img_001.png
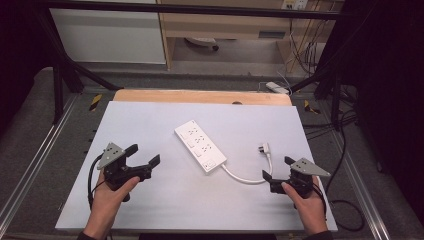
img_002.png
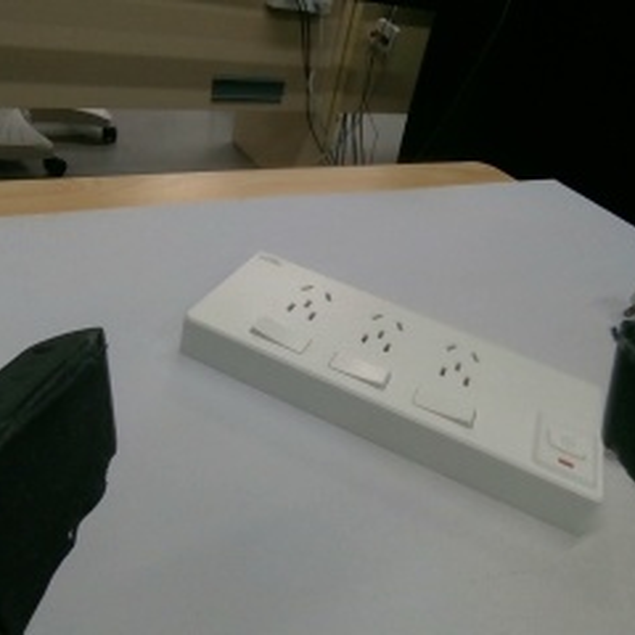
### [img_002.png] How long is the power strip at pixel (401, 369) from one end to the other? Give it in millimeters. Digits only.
210

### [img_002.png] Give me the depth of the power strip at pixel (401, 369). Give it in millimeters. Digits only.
292

